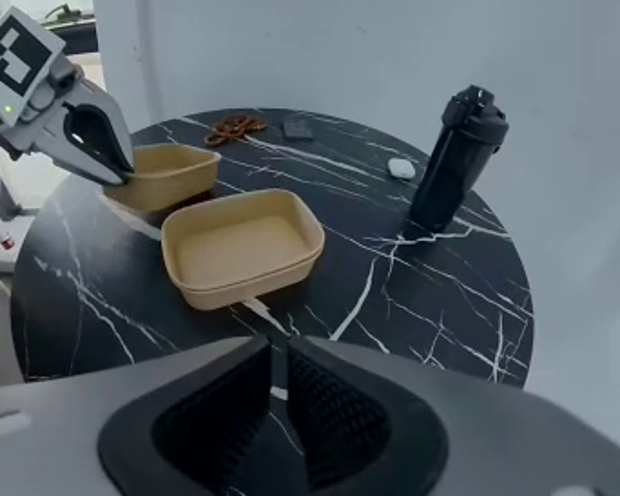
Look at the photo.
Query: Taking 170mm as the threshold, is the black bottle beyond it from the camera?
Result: yes
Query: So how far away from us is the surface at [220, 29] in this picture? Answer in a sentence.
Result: In camera coordinates, the surface at [220, 29] has a depth of 499mm.
